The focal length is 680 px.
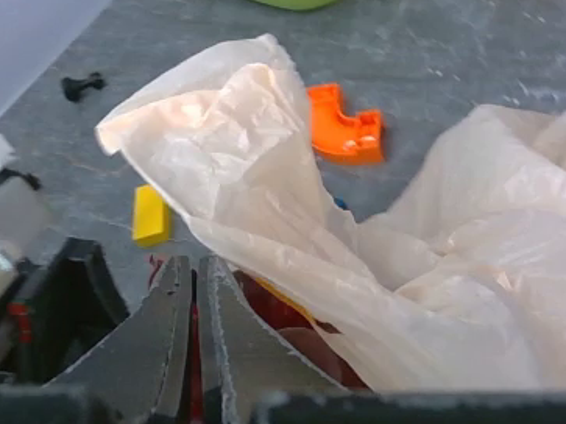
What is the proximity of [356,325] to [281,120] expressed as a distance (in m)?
0.056

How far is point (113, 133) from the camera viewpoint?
18.3 cm

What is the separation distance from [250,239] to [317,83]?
38.8 cm

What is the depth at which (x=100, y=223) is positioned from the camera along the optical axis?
0.531 meters

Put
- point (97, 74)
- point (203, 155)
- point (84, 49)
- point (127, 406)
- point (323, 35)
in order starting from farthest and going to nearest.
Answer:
1. point (84, 49)
2. point (97, 74)
3. point (323, 35)
4. point (203, 155)
5. point (127, 406)

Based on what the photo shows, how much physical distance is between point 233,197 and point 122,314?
0.648 ft

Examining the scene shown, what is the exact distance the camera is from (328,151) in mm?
475

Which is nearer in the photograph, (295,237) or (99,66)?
(295,237)

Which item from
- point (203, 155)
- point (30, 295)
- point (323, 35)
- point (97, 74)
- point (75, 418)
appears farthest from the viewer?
point (97, 74)

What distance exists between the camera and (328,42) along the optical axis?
1.812 ft

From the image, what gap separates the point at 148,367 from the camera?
84mm

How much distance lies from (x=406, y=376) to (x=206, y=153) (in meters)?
0.072

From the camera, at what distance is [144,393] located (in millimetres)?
74

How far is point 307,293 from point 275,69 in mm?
65

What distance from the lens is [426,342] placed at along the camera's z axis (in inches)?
6.58

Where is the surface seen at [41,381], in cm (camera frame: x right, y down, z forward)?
(-10.9, 7.6, 29.4)

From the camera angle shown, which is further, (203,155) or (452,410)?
(203,155)

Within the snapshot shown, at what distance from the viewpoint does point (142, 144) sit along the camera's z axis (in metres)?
0.175

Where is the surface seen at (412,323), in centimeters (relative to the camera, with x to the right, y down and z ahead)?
(3.0, 2.7, 16.7)

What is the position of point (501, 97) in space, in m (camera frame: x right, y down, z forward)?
(0.142, -0.076, 0.463)

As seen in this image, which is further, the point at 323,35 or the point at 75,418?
the point at 323,35

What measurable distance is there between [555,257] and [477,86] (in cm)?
28.1

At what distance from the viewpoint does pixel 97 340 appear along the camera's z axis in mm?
331
